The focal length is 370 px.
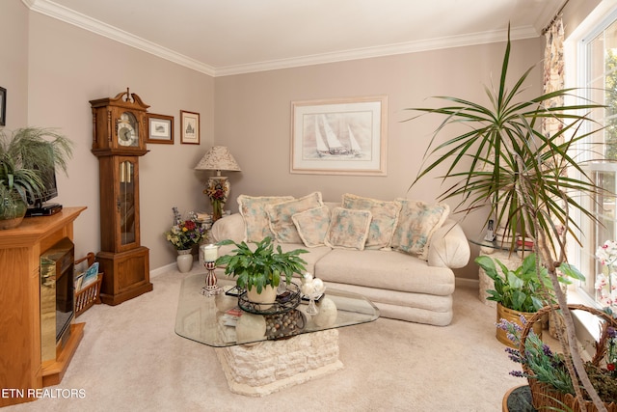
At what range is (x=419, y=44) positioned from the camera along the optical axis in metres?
3.97

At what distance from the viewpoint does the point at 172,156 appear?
4.45 metres

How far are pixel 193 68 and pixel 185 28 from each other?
112cm

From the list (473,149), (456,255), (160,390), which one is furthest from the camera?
(473,149)

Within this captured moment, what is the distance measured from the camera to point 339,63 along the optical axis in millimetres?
4371

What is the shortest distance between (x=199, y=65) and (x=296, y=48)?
1.35m

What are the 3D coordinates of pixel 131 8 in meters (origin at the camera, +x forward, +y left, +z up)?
(3.14, 1.49, 1.66)

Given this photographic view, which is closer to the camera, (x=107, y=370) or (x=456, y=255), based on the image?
(x=107, y=370)

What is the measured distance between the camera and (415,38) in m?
3.86

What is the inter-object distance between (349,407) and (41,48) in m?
3.54

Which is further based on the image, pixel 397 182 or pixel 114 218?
pixel 397 182

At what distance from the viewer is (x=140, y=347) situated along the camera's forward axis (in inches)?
101

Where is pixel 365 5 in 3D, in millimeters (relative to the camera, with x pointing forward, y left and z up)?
(3094, -476, 1664)

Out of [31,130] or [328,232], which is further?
[328,232]

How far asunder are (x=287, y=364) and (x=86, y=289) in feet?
6.65

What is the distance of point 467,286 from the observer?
3.93 metres

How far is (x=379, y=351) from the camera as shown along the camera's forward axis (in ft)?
8.27

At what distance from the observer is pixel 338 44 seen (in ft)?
13.3

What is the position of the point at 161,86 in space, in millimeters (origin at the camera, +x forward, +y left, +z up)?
(4242, 1673, 1361)

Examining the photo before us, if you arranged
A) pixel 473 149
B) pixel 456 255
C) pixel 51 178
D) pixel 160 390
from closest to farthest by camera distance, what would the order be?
pixel 160 390
pixel 51 178
pixel 456 255
pixel 473 149

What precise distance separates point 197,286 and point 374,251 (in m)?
1.69

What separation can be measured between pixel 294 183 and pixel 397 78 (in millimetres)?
1717

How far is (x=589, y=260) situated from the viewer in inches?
108
